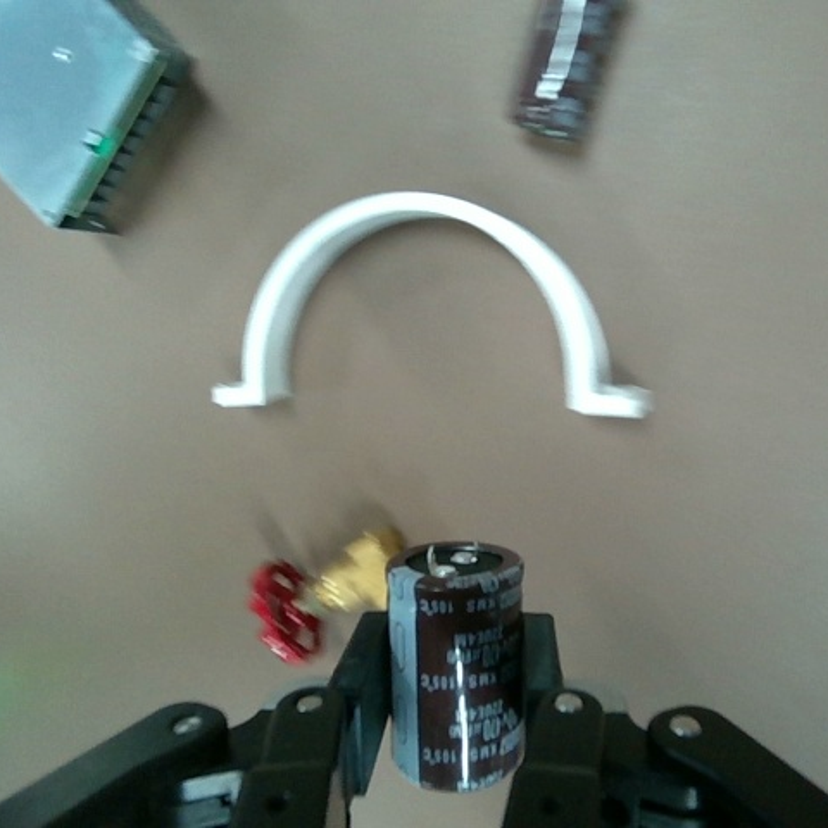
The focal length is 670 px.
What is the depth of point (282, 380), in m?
0.33
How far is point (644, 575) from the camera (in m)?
0.30
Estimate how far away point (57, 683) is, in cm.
41.6
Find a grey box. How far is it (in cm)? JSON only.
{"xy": [61, 104], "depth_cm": 29.4}
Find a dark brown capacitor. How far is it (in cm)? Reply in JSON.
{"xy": [457, 706], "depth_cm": 13.6}
